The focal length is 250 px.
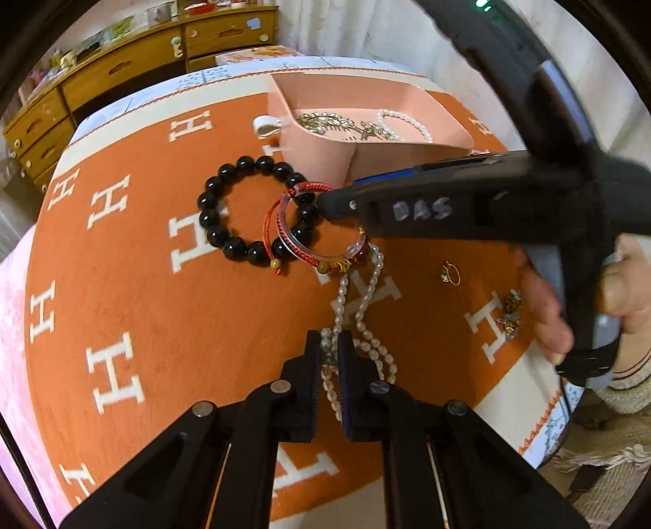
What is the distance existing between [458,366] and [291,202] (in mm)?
165

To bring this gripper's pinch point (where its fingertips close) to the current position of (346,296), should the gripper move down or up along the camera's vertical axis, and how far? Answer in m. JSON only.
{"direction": "up", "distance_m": 0.022}

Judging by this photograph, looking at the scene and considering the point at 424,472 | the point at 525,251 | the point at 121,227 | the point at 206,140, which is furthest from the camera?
the point at 206,140

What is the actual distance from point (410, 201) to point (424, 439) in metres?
0.07

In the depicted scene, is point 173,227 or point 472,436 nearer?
point 472,436

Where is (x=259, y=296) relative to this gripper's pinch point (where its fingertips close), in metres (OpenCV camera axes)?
(-0.038, -0.023, 0.015)

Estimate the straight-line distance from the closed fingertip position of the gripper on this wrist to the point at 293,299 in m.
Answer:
0.03

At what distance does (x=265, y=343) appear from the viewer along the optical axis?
0.445 feet

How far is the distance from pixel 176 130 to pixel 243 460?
0.28m

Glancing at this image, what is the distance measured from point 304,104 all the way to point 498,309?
27.5 centimetres

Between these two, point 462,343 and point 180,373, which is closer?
point 180,373

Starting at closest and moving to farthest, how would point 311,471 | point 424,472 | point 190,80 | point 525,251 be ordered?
point 424,472
point 525,251
point 311,471
point 190,80

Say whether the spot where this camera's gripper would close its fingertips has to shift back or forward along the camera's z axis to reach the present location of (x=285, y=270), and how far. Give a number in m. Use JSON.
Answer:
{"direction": "forward", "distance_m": 0.024}

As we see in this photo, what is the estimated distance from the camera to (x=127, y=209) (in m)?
0.15

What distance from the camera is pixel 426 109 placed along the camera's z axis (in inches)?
8.96

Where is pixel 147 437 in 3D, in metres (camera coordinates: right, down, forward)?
(-0.106, 0.097, 0.098)

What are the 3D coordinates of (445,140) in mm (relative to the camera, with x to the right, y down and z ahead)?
(132, -148, 221)

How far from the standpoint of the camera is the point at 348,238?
171mm

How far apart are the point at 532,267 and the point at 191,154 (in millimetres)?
260

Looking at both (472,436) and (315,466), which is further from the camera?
(315,466)

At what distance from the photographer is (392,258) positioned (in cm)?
17.0

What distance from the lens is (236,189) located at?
0.574 ft

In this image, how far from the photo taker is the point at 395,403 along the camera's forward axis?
0.220 ft

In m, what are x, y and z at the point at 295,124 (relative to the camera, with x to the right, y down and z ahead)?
(-0.019, -0.100, 0.143)

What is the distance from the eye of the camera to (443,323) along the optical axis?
0.16 meters

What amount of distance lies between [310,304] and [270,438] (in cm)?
9.7

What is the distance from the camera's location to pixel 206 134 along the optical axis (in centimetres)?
19.8
